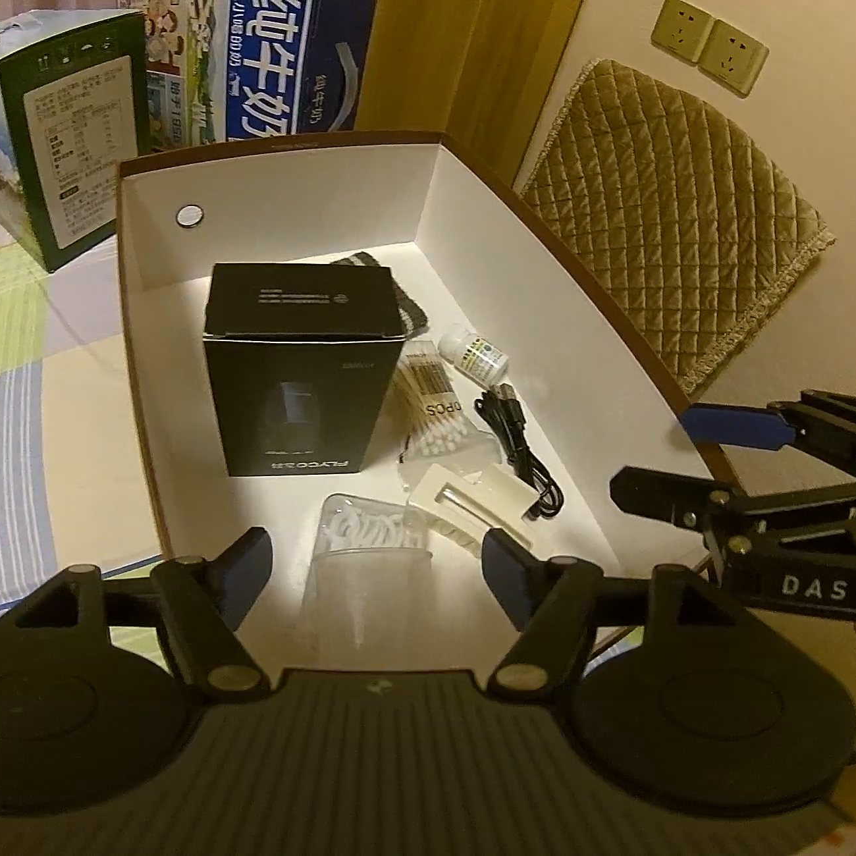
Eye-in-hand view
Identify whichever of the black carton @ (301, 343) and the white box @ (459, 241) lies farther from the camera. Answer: white box
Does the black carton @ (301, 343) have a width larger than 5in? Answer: Nope
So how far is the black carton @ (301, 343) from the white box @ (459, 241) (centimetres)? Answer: 23.0
